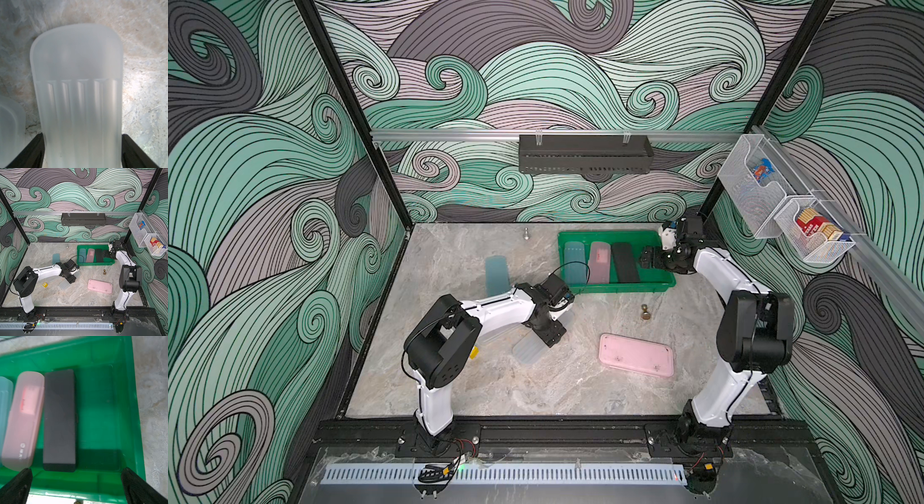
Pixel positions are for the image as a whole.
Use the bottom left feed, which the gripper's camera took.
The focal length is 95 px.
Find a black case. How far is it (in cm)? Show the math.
Position in the image: (59, 420)
Endpoints: (44, 420), (76, 420)
Apparent size = 76 - 44 = 32 px
Real size ~ 6.8 cm
Distance = focal length * real size / apparent size = 95 * 6.8 / 32 = 20.2 cm
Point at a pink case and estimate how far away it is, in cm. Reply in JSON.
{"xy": [23, 423], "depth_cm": 22.2}
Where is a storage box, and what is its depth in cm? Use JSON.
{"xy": [133, 409], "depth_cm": 13.1}
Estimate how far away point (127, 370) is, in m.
0.139
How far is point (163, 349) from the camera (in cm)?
19.1
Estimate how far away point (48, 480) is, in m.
0.174
